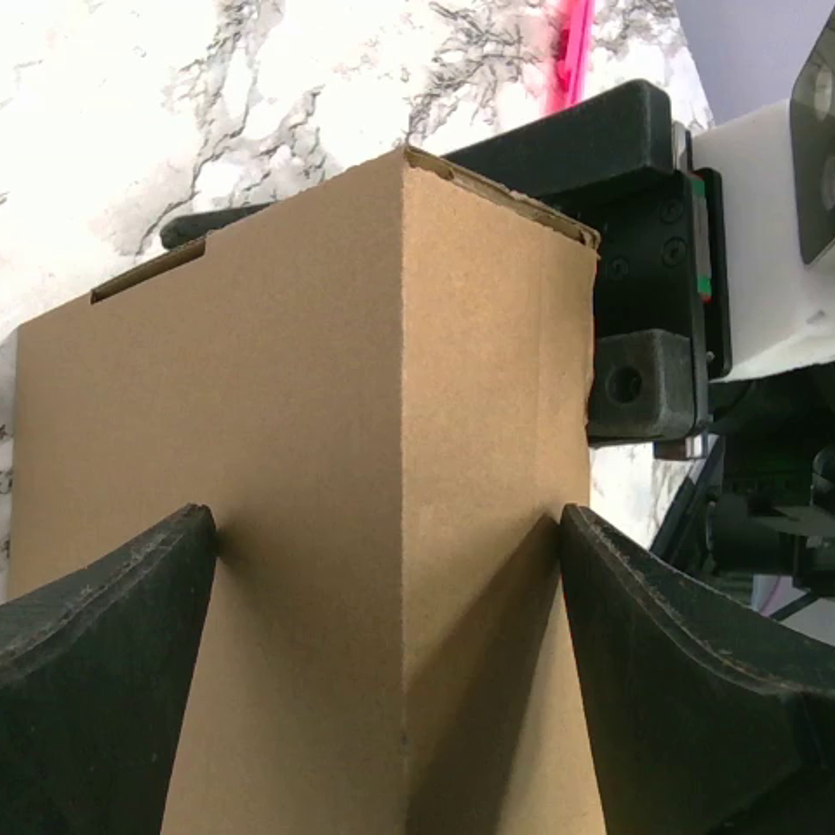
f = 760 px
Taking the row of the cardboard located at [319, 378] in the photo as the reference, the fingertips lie below it.
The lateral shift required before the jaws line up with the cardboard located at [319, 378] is 1 cm to the left.
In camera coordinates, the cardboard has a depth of 13 cm.
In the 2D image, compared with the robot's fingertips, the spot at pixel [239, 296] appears higher.
